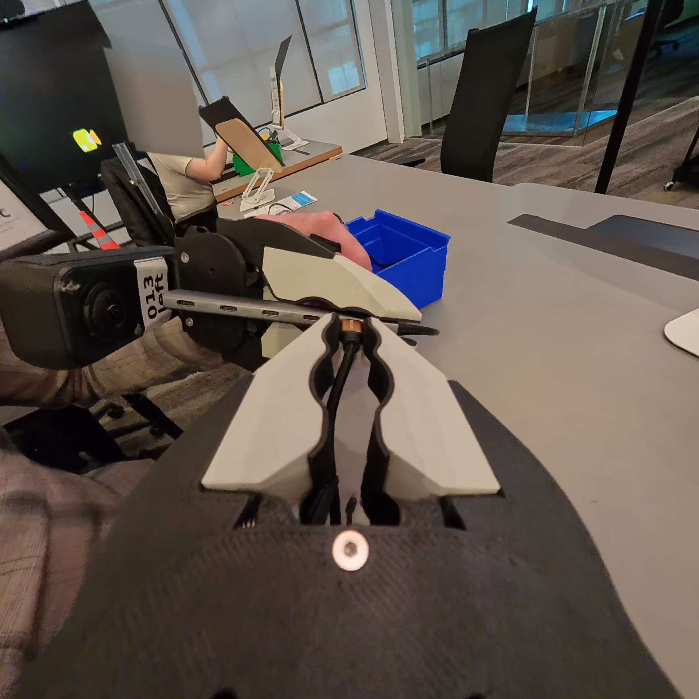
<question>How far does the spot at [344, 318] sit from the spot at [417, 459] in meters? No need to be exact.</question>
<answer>0.1 m</answer>
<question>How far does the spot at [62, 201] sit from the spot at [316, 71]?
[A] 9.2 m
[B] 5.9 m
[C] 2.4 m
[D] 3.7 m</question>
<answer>[D]</answer>
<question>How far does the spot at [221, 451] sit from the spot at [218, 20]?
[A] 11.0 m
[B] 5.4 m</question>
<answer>[B]</answer>
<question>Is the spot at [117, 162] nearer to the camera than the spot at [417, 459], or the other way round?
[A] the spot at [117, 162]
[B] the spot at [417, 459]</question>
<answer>[B]</answer>
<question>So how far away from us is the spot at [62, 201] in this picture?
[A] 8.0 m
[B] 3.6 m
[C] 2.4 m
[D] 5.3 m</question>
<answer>[B]</answer>
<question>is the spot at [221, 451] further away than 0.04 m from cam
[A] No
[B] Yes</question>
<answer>[B]</answer>
